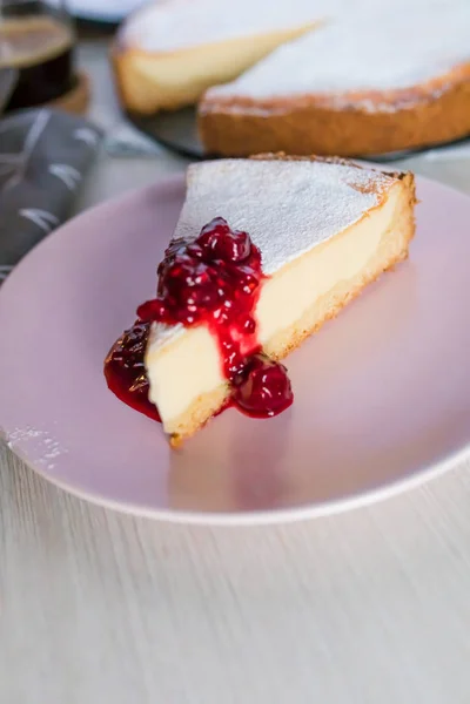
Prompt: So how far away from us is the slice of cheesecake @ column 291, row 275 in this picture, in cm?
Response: Depth: 36.4cm.

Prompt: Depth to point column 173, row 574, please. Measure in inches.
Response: Around 12.4in.

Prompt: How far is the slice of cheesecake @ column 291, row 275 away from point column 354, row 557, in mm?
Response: Somewhere around 91mm.

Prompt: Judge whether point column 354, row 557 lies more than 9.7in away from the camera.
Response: Yes

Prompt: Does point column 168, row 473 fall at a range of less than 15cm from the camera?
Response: No

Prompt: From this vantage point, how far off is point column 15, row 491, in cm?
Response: Somewhere near 34.0cm.

